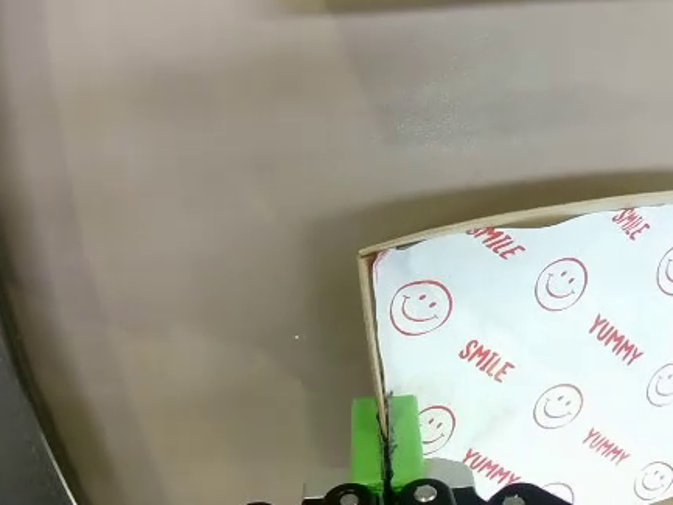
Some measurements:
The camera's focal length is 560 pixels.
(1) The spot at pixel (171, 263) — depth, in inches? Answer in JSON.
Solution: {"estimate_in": 6.4}
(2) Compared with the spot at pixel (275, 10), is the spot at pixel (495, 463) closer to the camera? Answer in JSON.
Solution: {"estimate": false}
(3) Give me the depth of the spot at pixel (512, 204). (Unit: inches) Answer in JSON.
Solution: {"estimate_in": 6.2}
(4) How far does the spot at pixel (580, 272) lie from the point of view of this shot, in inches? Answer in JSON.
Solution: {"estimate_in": 6.3}
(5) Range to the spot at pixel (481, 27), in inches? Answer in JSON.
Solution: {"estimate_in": 5.7}
